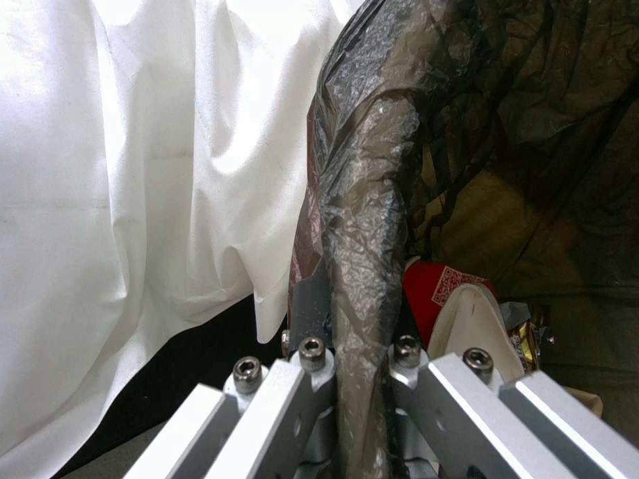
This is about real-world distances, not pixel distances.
distance from the spot at pixel (x=273, y=276) to the spot at pixel (x=374, y=233) is roughly 0.168 meters
The spot at pixel (x=273, y=276) appears at a camera distance of 0.266 meters.
The camera is separated from the spot at pixel (x=14, y=343) by 0.219 meters.
Seen from the camera, of the spot at pixel (x=56, y=316) and the spot at pixel (x=374, y=233) the further one is the spot at pixel (x=56, y=316).
From where the picture was taken, the spot at pixel (x=171, y=37) is about 0.229 meters away.
Seen from the camera, the spot at pixel (x=47, y=115) lies at a depth of 0.218 meters.
Measured from the camera, the spot at pixel (x=49, y=100) is 0.219 meters away.
The 3D distance between the spot at pixel (x=47, y=115) and the spot at pixel (x=49, y=100) comes to 0.008 meters.
